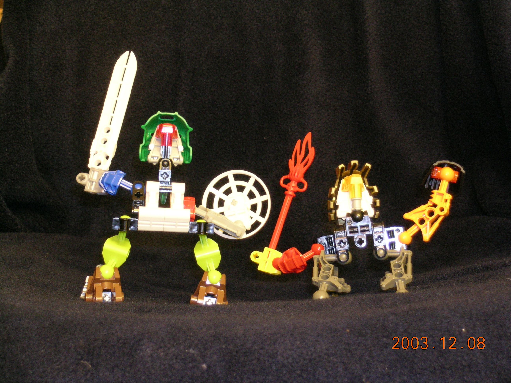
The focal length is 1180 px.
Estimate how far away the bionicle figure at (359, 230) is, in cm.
78.5
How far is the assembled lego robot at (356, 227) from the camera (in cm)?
78.5
